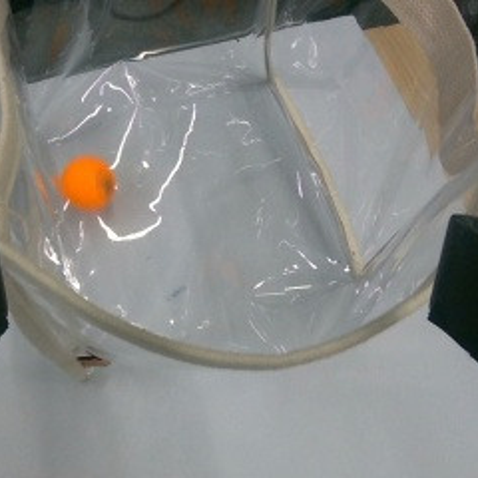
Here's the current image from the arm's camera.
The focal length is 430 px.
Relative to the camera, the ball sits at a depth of 34 centimetres.
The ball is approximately 4 centimetres in width.
